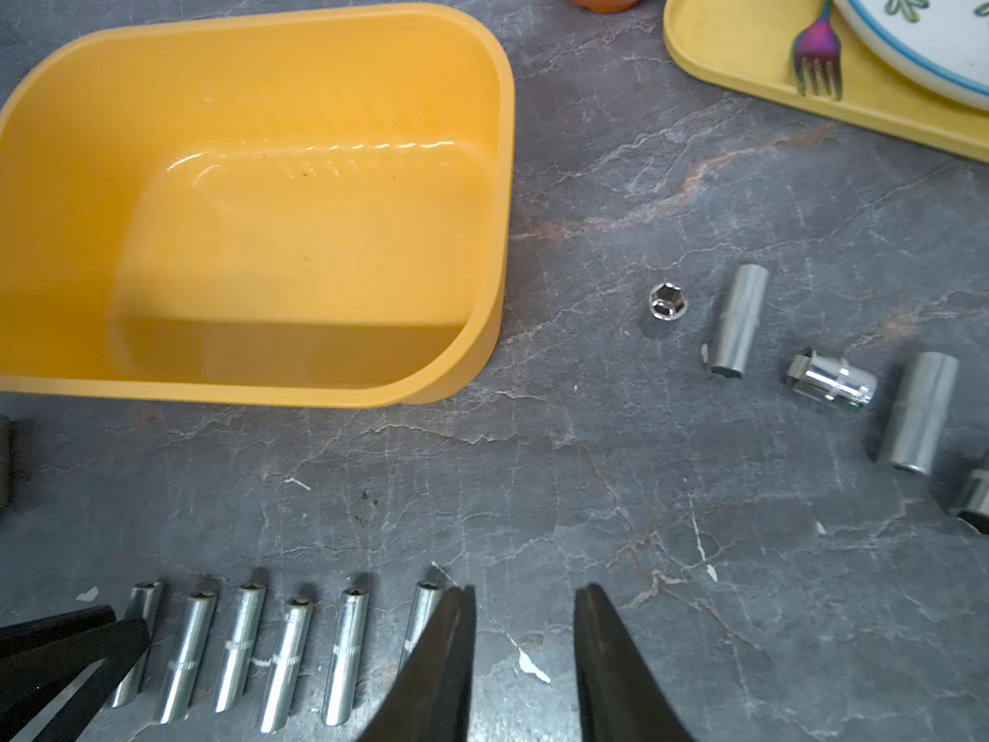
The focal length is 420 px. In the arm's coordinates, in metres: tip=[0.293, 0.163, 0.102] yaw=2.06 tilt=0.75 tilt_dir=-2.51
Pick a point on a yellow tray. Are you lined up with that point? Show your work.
Yellow tray: at (731, 39)
Where the gripper would land if lowered vertically: (554, 553)
Gap right in the picture ≈ 0.103 m
Gap up in the picture ≈ 0.249 m
Picture right, in the arm's axes = (cos(yaw), sin(yaw)) = (cos(2.06), sin(2.06)) = (-0.470, 0.883)
Picture up, in the arm's axes = (-sin(yaw), cos(yaw)) = (-0.883, -0.470)
Move = gap right · picture right + gap up · picture up = 0.103 · (-0.470, 0.883) + 0.249 · (-0.883, -0.470) = (-0.268, -0.026) m
New position = tip + move = (0.293, 0.163) + (-0.268, -0.026) = (0.025, 0.137) m
Distance to move = √((-0.268)² + (-0.026)²) = 0.269 m
Lined up (within 0.02 m)? 0.269 ≥ 0.02, so no
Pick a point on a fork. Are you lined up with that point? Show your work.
Fork: at (817, 44)
Where the gripper would land if lowered vertically: (554, 553)
Gap right in the picture ≈ 0.144 m
Gap up in the picture ≈ 0.237 m
Picture right, in the arm's axes = (cos(yaw), sin(yaw)) = (cos(2.06), sin(2.06)) = (-0.470, 0.883)
Picture up, in the arm's axes = (-sin(yaw), cos(yaw)) = (-0.883, -0.470)
Move = gap right · picture right + gap up · picture up = 0.144 · (-0.470, 0.883) + 0.237 · (-0.883, -0.470) = (-0.277, 0.016) m
New position = tip + move = (0.293, 0.163) + (-0.277, 0.016) = (0.016, 0.179) m
Distance to move = √((-0.277)² + 0.016²) = 0.277 m
Lined up (within 0.02 m)? 0.277 ≥ 0.02, so no
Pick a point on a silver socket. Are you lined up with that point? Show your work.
Silver socket: at (240, 645)
Where the gripper would land if lowered vertically: (554, 553)
Gap right in the picture ≈ -0.139 m
Gap up in the picture ≈ -0.037 m
Picture right, in the arm's axes = (cos(yaw), sin(yaw)) = (cos(2.06), sin(2.06)) = (-0.470, 0.883)
Picture up, in the arm's axes = (-sin(yaw), cos(yaw)) = (-0.883, -0.470)
Move = gap right · picture right + gap up · picture up = -0.139 · (-0.470, 0.883) + (-0.037) · (-0.883, -0.470) = (0.098, -0.105) m
New position = tip + move = (0.293, 0.163) + (0.098, -0.105) = (0.391, 0.058) m
Distance to move = √(0.098² + (-0.105)²) = 0.144 m
Lined up (within 0.02 m)? 0.144 ≥ 0.02, so no
